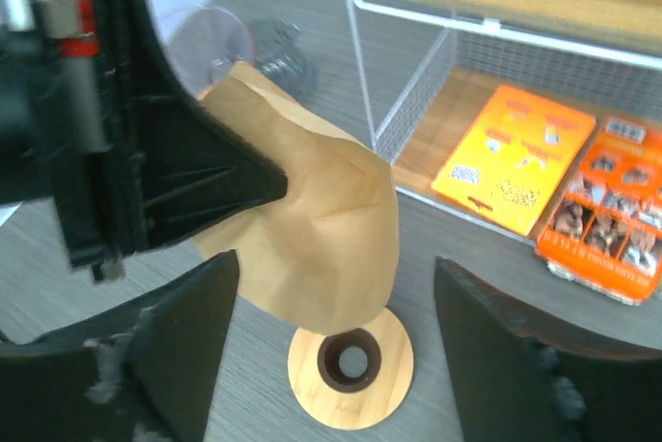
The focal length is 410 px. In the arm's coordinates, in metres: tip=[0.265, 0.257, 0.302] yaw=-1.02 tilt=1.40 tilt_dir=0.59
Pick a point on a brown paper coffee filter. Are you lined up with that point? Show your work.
Brown paper coffee filter: at (313, 241)
Spot straight below the gripper: (358, 306)
Offset right in the picture ≈ -0.020 m
Offset up in the picture ≈ 0.031 m
Picture right, in the arm's axes = (cos(yaw), sin(yaw)) = (cos(-1.02), sin(-1.02)) = (0.523, -0.852)
Picture up, in the arm's axes = (-sin(yaw), cos(yaw)) = (0.852, 0.523)
Move = offset right × picture right + offset up × picture up = -0.020 × (0.523, -0.852) + 0.031 × (0.852, 0.523) = (0.016, 0.033) m
Goal = tip + move = (0.265, 0.257) + (0.016, 0.033) = (0.281, 0.290) m
Distance to move = √(0.016² + 0.033²) = 0.037 m
Lined up (within 0.02 m)? 0.037 ≥ 0.02, so no
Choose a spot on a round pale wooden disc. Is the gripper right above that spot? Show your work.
Round pale wooden disc: at (346, 402)
Spot straight below the gripper: (358, 306)
Offset right in the picture ≈ -0.050 m
Offset up in the picture ≈ -0.020 m
Picture right, in the arm's axes = (cos(yaw), sin(yaw)) = (cos(-1.02), sin(-1.02)) = (0.523, -0.852)
Picture up, in the arm's axes = (-sin(yaw), cos(yaw)) = (0.852, 0.523)
Move = offset right × picture right + offset up × picture up = -0.050 × (0.523, -0.852) + (-0.020) × (0.852, 0.523) = (-0.043, 0.032) m
Goal = tip + move = (0.265, 0.257) + (-0.043, 0.032) = (0.222, 0.289) m
Distance to move = √((-0.043)² + 0.032²) = 0.054 m
Lined up (within 0.02 m)? 0.054 ≥ 0.02, so no
